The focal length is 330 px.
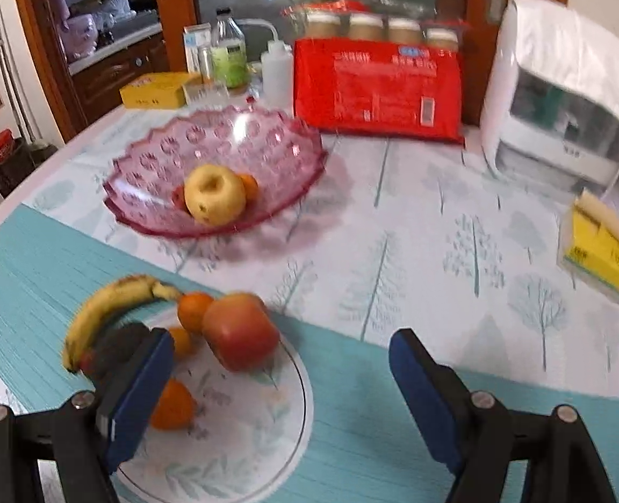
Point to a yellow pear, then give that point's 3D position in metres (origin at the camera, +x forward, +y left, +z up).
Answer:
[215,194], at (0.333, 0.099, 0.060)

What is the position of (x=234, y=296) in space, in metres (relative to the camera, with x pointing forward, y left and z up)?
(0.262, 0.061, -0.037)

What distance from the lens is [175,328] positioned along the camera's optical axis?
0.271m

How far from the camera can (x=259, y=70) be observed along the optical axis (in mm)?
591

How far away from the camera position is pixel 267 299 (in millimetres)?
326

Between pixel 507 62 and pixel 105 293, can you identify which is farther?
pixel 507 62

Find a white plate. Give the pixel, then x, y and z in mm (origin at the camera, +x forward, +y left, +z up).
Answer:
(238,454), at (228, 55, -167)

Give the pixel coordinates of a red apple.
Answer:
(240, 330)

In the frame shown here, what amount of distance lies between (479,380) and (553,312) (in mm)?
144

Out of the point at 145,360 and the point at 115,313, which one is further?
the point at 115,313

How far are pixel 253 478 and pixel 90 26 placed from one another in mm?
1760

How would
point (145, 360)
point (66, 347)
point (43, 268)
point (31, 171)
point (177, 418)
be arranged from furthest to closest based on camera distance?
point (31, 171) → point (43, 268) → point (66, 347) → point (177, 418) → point (145, 360)

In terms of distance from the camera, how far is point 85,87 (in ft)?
3.612

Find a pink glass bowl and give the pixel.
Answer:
[281, 147]

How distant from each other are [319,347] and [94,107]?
1570mm

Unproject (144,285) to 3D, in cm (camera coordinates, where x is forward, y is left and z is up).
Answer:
(29.6, 16.3, -3.5)

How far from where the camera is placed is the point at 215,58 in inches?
22.52

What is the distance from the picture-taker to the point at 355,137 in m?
0.523

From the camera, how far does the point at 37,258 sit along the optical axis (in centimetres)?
34.8

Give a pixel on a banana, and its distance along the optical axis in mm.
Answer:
(103, 309), 280 mm

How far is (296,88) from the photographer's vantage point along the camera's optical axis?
0.486 metres

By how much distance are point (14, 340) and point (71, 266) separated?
5.09 inches
